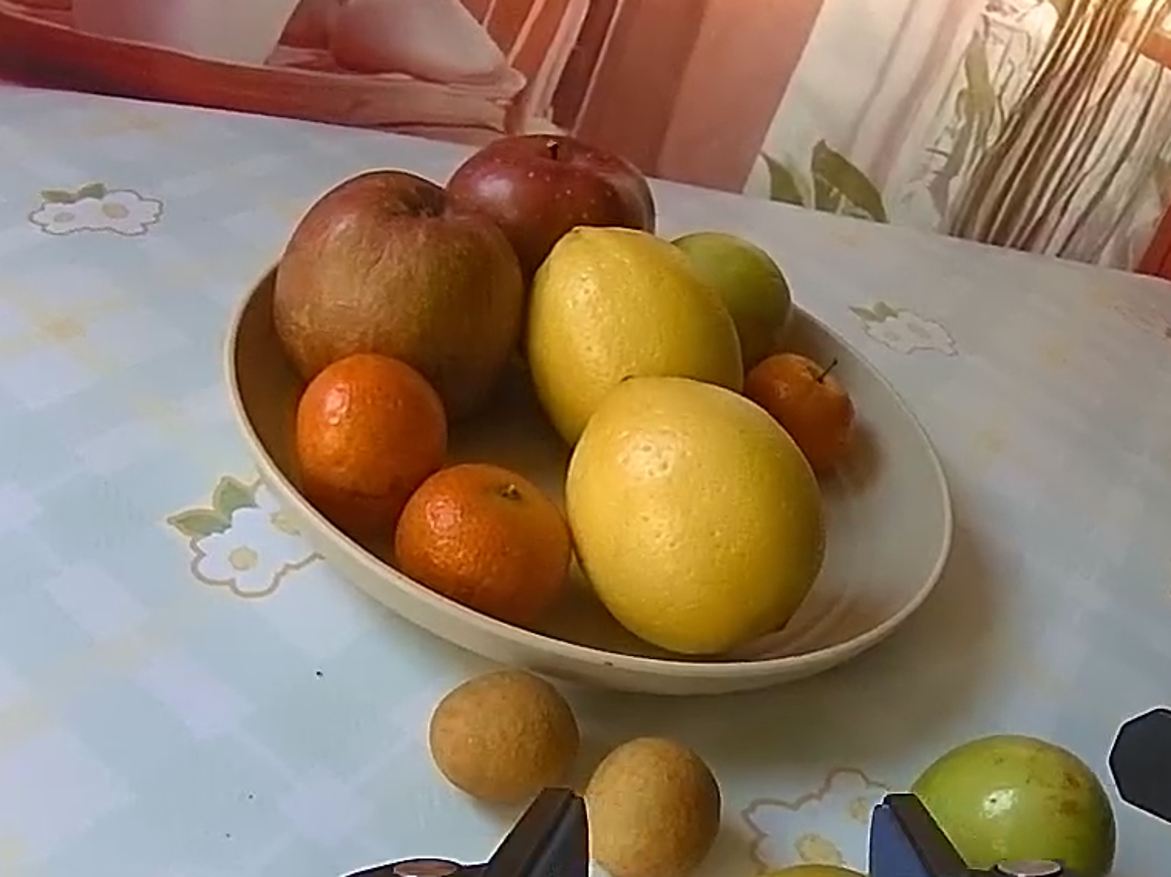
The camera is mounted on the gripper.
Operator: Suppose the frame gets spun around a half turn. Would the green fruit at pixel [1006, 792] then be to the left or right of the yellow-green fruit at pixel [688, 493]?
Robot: left
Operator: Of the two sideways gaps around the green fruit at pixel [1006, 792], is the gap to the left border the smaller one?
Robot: no
